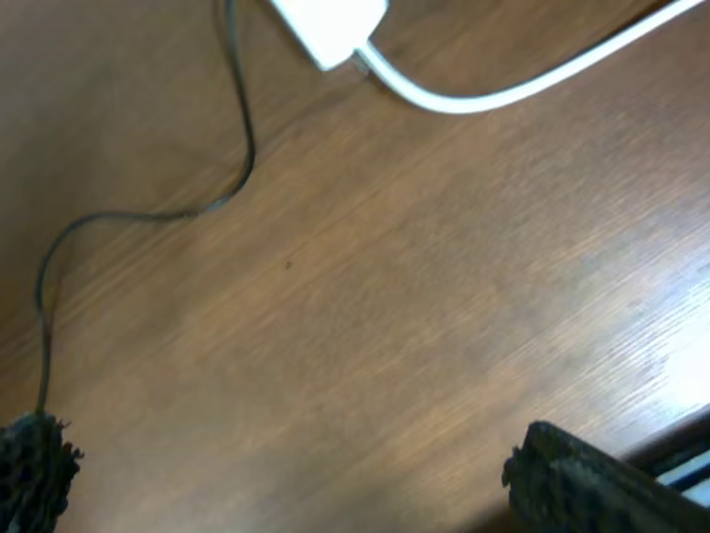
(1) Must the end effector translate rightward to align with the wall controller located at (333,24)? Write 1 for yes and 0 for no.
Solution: 1
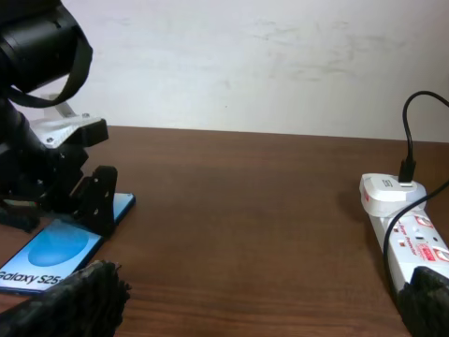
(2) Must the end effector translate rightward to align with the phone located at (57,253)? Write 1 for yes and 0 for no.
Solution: 0
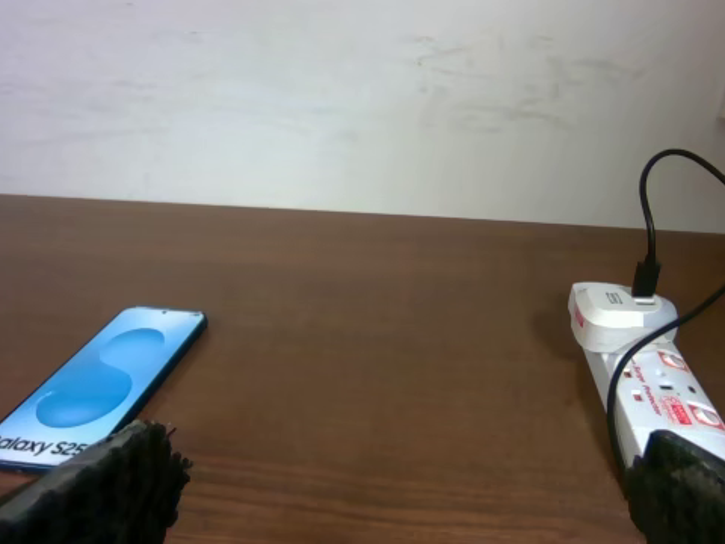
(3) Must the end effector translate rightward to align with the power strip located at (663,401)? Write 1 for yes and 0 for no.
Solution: 1
